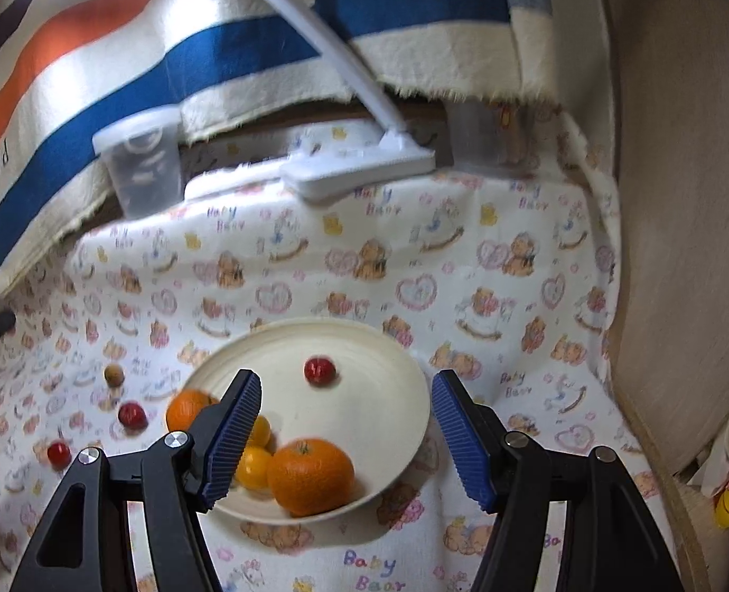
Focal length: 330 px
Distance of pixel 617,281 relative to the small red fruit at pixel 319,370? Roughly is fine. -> ~27 centimetres.
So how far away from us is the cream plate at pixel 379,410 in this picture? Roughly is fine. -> ~23 centimetres.
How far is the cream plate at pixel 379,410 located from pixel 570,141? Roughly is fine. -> ~29 centimetres.
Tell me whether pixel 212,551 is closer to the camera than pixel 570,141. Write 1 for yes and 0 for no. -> 1
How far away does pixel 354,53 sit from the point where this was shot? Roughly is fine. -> ~21 centimetres.
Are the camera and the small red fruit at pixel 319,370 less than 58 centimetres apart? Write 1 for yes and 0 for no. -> 1
